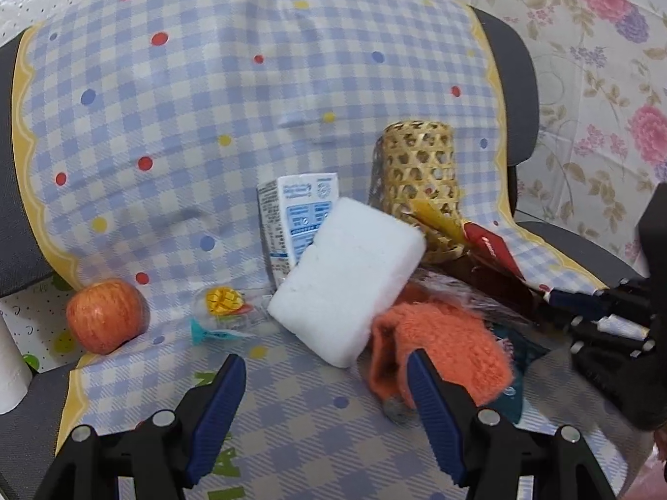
Prompt: Picture this frame reflected across its vertical center line. On which side of the apple, right or left, does the white foam block at (363, 255) land?
Response: left

Prompt: When the white foam block at (363, 255) is spotted before the apple during a straight side-to-side glance across the photo, toward which side, left or right, is the glance moving?
Response: left

